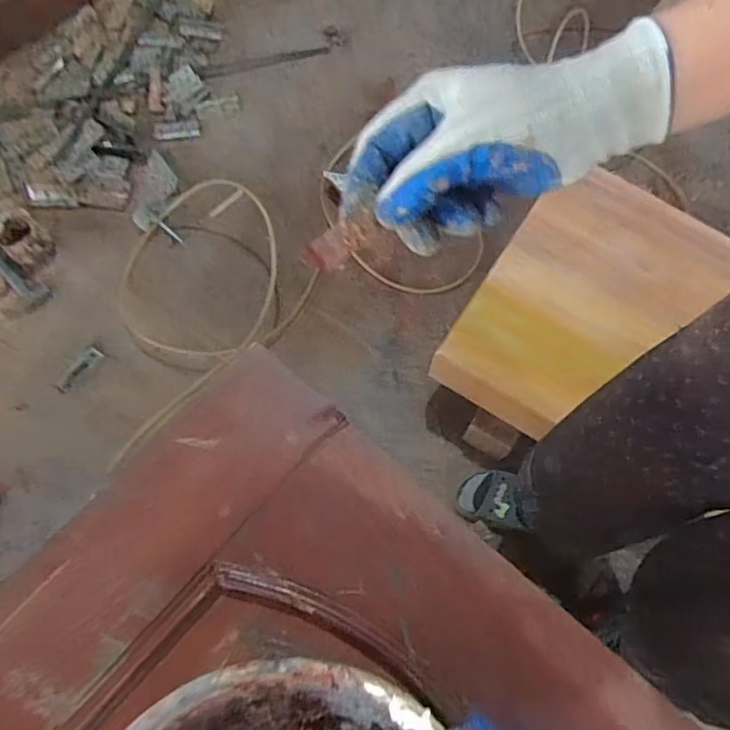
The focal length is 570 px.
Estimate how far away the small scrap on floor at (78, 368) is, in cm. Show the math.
Edge pixels: (56, 390), (101, 348)
Real span: about 12.6 cm
Apparent span = sqrt((101 - 56)^2 + (390 - 348)^2) = 62 px
Depth = focal length * real span / apparent span = 570 * 12.6 / 62 = 115.8 cm
